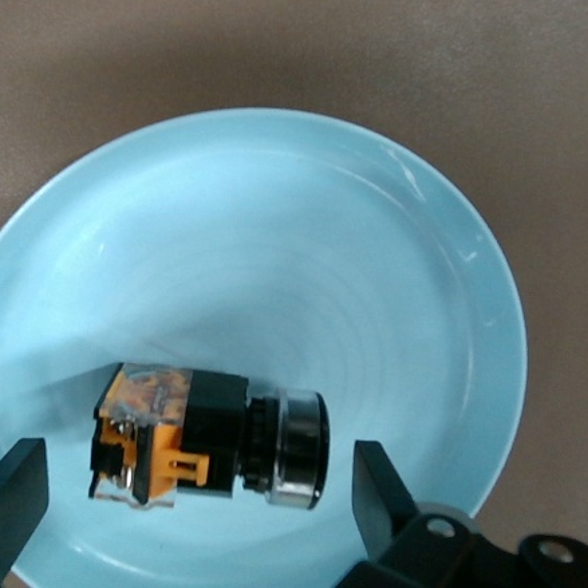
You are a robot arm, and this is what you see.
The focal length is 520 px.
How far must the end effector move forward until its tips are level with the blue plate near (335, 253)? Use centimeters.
About 1.0 centimeters along the axis.
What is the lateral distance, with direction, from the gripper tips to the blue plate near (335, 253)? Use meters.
That's 0.044 meters to the right.
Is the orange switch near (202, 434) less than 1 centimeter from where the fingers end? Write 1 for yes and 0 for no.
0
